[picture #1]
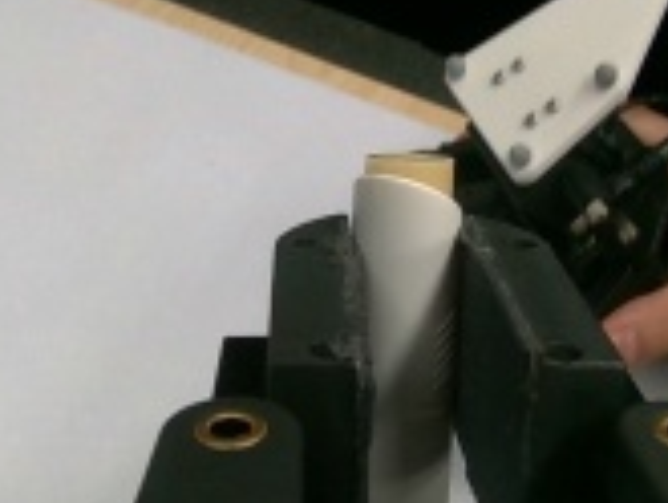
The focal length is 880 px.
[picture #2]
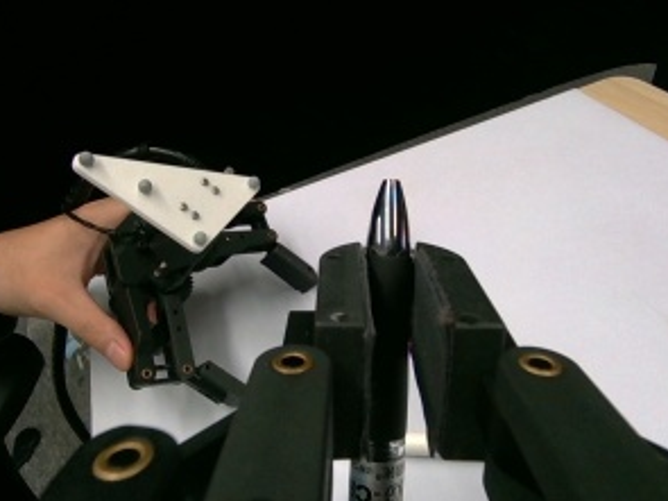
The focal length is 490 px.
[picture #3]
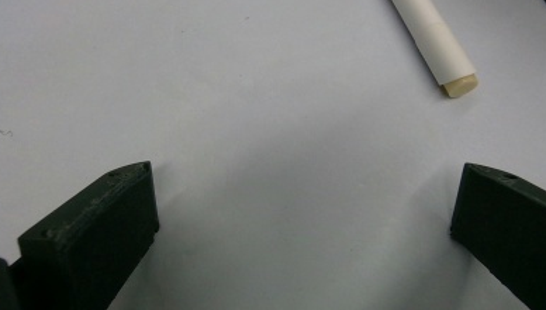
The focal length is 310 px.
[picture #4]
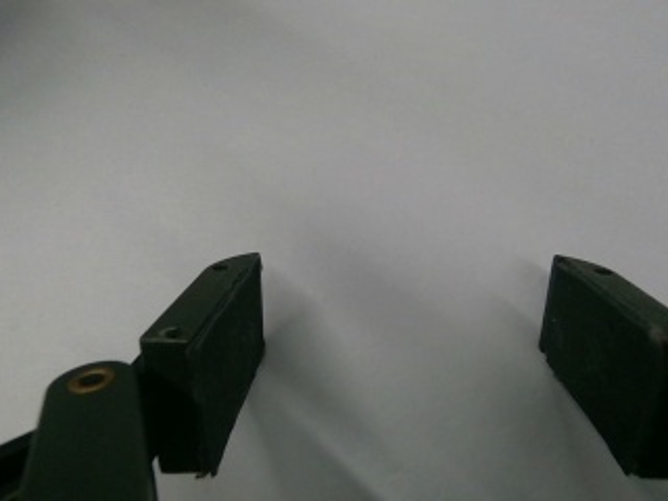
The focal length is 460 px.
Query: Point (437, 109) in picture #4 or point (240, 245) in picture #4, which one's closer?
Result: point (240, 245) in picture #4
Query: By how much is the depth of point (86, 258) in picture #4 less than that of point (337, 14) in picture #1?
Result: 1.38 metres
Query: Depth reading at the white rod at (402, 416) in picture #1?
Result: 0.10 metres
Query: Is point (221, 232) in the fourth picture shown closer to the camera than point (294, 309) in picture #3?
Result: no
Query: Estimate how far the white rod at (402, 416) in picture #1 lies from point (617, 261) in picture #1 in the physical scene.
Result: 0.19 metres
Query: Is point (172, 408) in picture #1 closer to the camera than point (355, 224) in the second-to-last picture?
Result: no
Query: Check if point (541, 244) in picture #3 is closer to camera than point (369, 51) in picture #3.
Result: yes
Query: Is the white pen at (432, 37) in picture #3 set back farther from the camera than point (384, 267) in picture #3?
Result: yes
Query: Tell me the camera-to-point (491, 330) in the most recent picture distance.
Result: 0.10 metres
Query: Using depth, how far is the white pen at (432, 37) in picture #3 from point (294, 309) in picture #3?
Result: 0.11 metres
